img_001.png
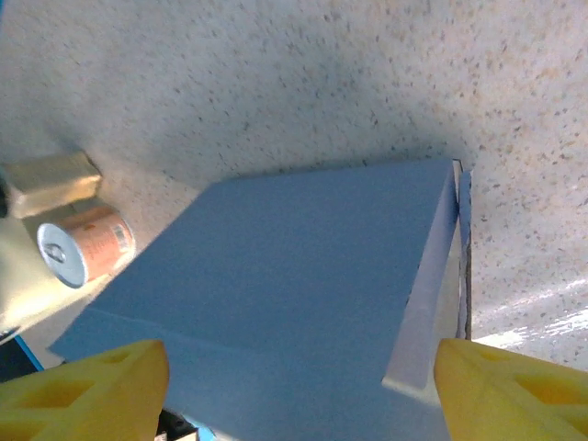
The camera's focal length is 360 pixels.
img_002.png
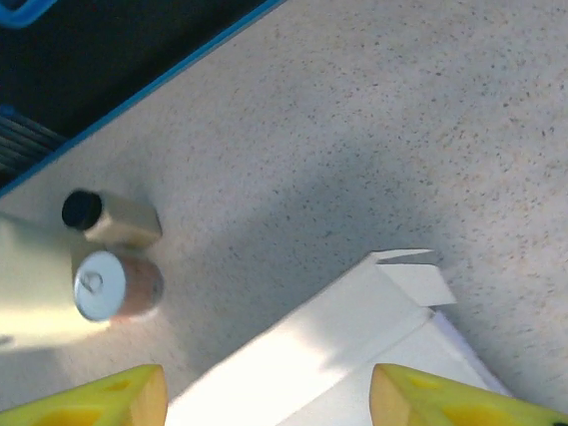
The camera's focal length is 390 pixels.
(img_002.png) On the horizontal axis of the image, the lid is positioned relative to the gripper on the left.
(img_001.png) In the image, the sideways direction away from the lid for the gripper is right.
